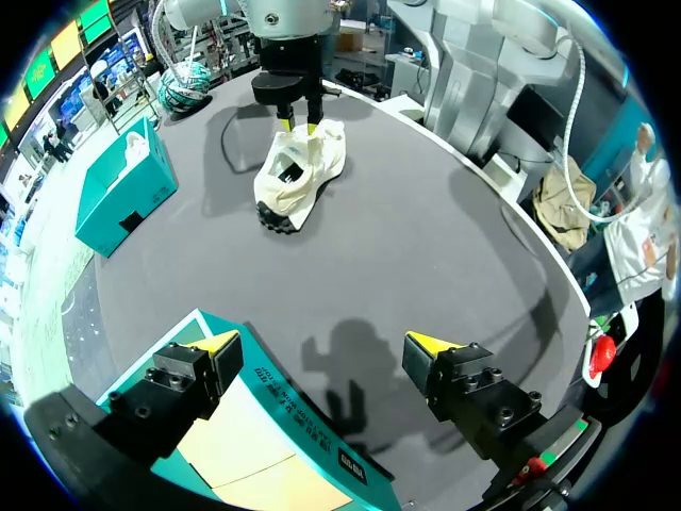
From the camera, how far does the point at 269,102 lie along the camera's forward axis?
225 millimetres

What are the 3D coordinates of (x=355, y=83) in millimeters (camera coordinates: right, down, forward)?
(265, -2025, 2093)

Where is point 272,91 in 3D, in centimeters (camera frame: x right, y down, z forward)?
(-7.1, -19.3, 20.7)

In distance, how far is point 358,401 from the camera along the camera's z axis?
0.285m

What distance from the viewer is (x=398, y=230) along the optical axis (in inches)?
15.72

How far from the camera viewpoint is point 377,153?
0.484m

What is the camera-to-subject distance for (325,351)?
318 mm

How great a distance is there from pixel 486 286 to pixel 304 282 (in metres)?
0.336

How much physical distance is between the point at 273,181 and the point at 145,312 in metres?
0.378

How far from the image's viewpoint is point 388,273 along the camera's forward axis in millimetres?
366

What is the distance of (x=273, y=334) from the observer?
32.8 cm

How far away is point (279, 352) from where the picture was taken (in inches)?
12.46

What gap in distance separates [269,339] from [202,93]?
911mm

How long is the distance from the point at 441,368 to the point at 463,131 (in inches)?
36.07

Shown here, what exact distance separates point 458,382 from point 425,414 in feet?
1.019

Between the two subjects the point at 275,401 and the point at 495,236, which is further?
the point at 495,236

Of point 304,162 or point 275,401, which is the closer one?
point 275,401

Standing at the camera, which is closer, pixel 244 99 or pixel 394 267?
pixel 394 267

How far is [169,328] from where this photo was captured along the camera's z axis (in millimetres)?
325

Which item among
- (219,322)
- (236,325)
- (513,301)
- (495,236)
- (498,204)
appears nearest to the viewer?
(219,322)

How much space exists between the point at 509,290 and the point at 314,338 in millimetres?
385

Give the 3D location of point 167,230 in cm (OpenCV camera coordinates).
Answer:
(-37.7, -5.6, 41.0)

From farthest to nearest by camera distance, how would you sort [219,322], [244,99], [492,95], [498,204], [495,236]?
1. [244,99]
2. [492,95]
3. [498,204]
4. [495,236]
5. [219,322]
